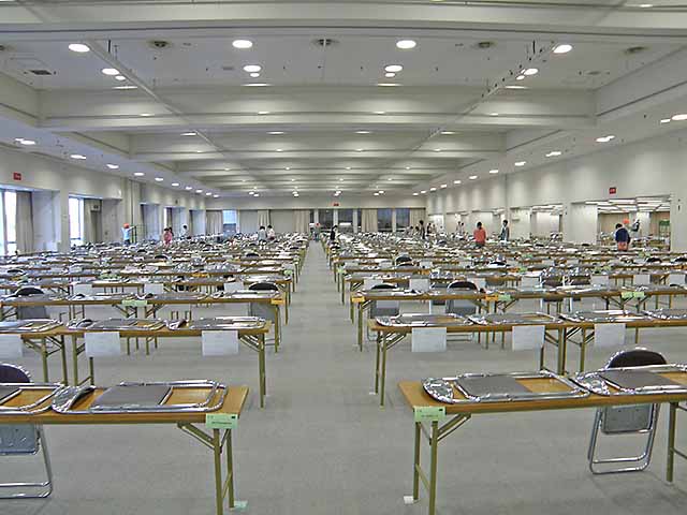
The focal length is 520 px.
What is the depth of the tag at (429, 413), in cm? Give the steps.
Edge pixels: (413, 414), (445, 413)
Physical size ≈ 15.7 cm
Size in the image = √((445 - 413)² + (414 - 413)²) = 32 px
Depth = focal length × physical size / size in the image = 520 × 15.7 / 32 = 255.1 cm
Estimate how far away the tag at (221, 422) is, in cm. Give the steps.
Edge pixels: (205, 421), (238, 421)
Physical size ≈ 15.9 cm
Size in the image = 238 - 205 = 33 px
Depth = focal length × physical size / size in the image = 520 × 15.9 / 33 = 250.5 cm
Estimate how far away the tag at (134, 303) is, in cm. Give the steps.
Edge pixels: (121, 303), (147, 303)
Physical size ≈ 32.0 cm
Size in the image = 147 - 121 = 26 px
Depth = focal length × physical size / size in the image = 520 × 32.0 / 26 = 640.0 cm
